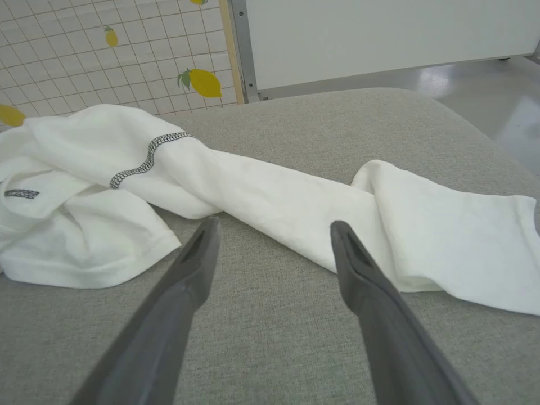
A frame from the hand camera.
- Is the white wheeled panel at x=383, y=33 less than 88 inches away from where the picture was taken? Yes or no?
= yes
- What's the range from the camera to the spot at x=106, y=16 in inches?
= 25.8
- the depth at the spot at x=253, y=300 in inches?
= 6.8
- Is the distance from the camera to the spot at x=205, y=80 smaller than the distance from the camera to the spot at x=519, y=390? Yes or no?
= no
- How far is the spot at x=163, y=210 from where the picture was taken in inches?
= 9.0
